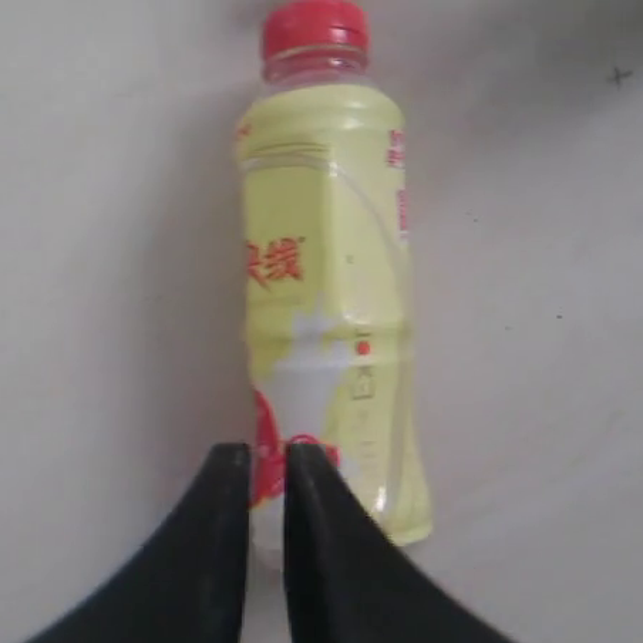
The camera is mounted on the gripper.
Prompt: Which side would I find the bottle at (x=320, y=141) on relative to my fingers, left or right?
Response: right

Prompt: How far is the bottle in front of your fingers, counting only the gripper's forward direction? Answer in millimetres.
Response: 140

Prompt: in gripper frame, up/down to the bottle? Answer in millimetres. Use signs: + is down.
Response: -42

